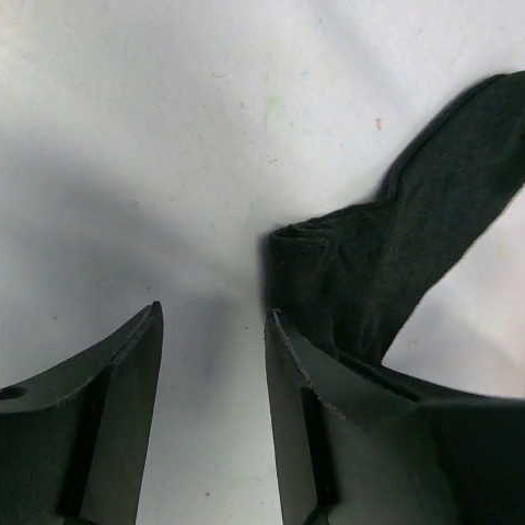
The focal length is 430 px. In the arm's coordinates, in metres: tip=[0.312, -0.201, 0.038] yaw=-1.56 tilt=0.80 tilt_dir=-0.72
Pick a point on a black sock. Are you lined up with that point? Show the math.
Black sock: at (352, 270)
Going straight down, the gripper lands at: (174, 289)
Error right in the picture ≈ 0.094 m
Error up in the picture ≈ -0.006 m (measured parallel to the ground, though from here the point appears above the landing spot)
Picture right, in the arm's axes = (cos(yaw), sin(yaw)) = (cos(-1.56), sin(-1.56)) = (0.011, -1.000)
Picture up, in the arm's axes = (-sin(yaw), cos(yaw)) = (1.000, 0.011)
Move = error right × picture right + error up × picture up = 0.094 × (0.011, -1.000) + (-0.006) × (1.000, 0.011) = (-0.005, -0.094) m
Target = tip + move = (0.312, -0.201) + (-0.005, -0.094) = (0.307, -0.295) m
Distance to move = √((-0.005)² + (-0.094)²) = 0.094 m
Lined up (within 0.02 m)? 0.094 ≥ 0.02, so no
